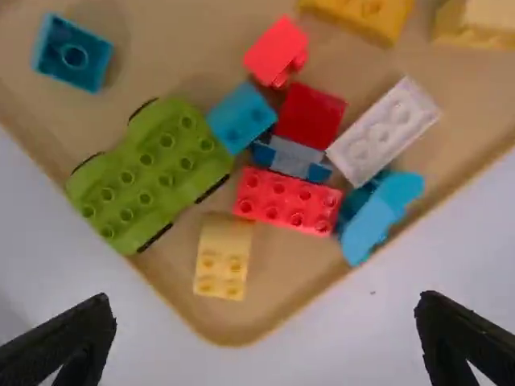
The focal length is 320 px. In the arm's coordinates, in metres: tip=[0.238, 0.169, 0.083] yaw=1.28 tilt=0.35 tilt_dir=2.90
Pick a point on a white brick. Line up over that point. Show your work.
White brick: pixel (384, 133)
Where the gripper would land: (268, 230)
Error right in the picture ≈ 0.070 m
Error up in the picture ≈ 0.060 m
Picture right, in the arm's axes = (cos(yaw), sin(yaw)) = (cos(1.28), sin(1.28)) = (0.287, 0.958)
Picture up, in the arm's axes = (-sin(yaw), cos(yaw)) = (-0.958, 0.287)
Move = error right × picture right + error up × picture up = 0.070 × (0.287, 0.958) + 0.060 × (-0.958, 0.287) = (-0.037, 0.084) m
New position = tip + move = (0.238, 0.169) + (-0.037, 0.084) = (0.201, 0.253) m
Distance to move = √((-0.037)² + 0.084²) = 0.092 m
Lined up before moving (within 0.02 m)? 0.092 ≥ 0.02, so no
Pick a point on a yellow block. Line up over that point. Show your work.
Yellow block: pixel (223, 261)
Where the gripper would land: (268, 230)
Error right in the picture ≈ -0.027 m
Error up in the picture ≈ -0.017 m
Picture right, in the arm's axes = (cos(yaw), sin(yaw)) = (cos(1.28), sin(1.28)) = (0.287, 0.958)
Picture up, in the arm's axes = (-sin(yaw), cos(yaw)) = (-0.958, 0.287)
Move = error right × picture right + error up × picture up = -0.027 × (0.287, 0.958) + (-0.017) × (-0.958, 0.287) = (0.009, -0.031) m
New position = tip + move = (0.238, 0.169) + (0.009, -0.031) = (0.247, 0.138) m
Distance to move = √(0.009² + (-0.031)²) = 0.032 m
Lined up before moving (within 0.02 m)? 0.032 ≥ 0.02, so no
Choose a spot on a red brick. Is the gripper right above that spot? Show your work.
Red brick: pixel (287, 203)
Where the gripper would land: (268, 230)
Error right in the picture ≈ 0.012 m
Error up in the picture ≈ 0.019 m
Picture right, in the arm's axes = (cos(yaw), sin(yaw)) = (cos(1.28), sin(1.28)) = (0.287, 0.958)
Picture up, in the arm's axes = (-sin(yaw), cos(yaw)) = (-0.958, 0.287)
Move = error right × picture right + error up × picture up = 0.012 × (0.287, 0.958) + 0.019 × (-0.958, 0.287) = (-0.015, 0.017) m
New position = tip + move = (0.238, 0.169) + (-0.015, 0.017) = (0.223, 0.186) m
Distance to move = √((-0.015)² + 0.017²) = 0.023 m
Lined up (within 0.02 m)? 0.023 ≥ 0.02, so no
